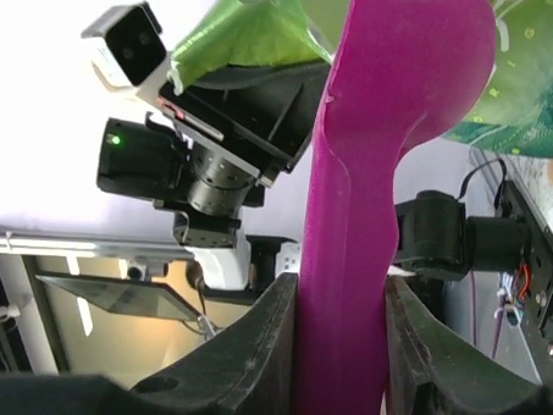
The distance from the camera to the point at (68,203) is 99 centimetres.
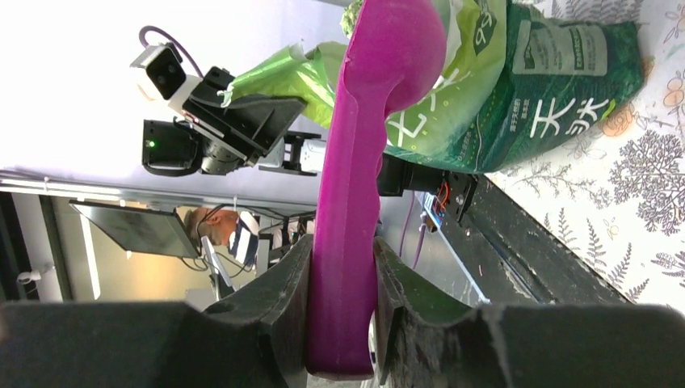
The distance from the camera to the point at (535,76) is 27 centimetres.
